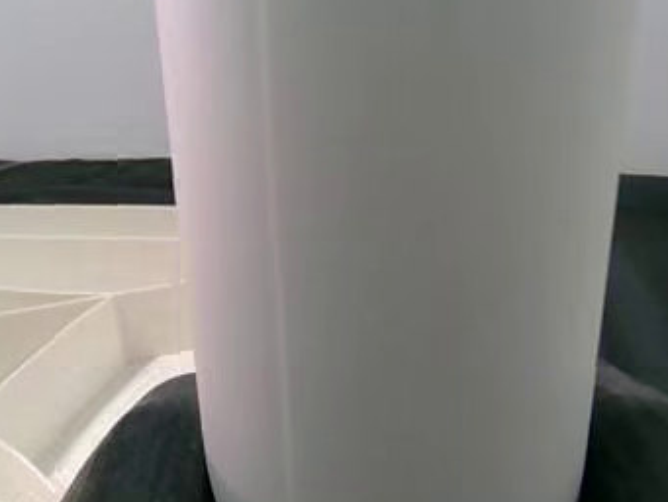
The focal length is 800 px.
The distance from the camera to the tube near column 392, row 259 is 55 millimeters.
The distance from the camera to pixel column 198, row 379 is 65 millimeters.
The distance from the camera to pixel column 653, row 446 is 65 millimeters.
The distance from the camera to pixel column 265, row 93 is 56 millimeters.
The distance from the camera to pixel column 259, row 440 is 60 millimeters.
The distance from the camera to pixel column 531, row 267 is 57 millimeters.
